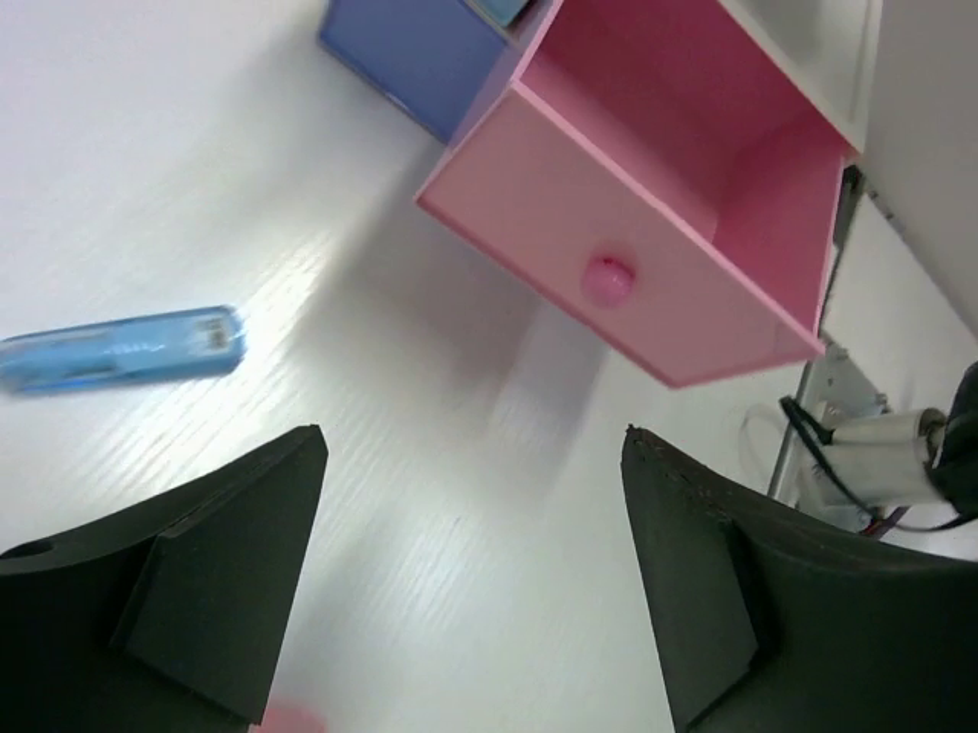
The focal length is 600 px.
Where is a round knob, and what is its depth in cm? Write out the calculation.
Pixel: (608, 281)
Opposite edges: (584, 274), (632, 290)
Size in the image = √((632 − 584)² + (290 − 274)²) = 51 px
Real size ≈ 1.9 cm
Depth = focal length × real size ÷ size in the image = 600 × 1.9 ÷ 51 = 22.4 cm
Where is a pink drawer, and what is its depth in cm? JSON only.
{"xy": [639, 164], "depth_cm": 29.0}
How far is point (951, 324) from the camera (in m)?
0.64
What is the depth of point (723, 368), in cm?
24.4
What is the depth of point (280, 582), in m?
0.12
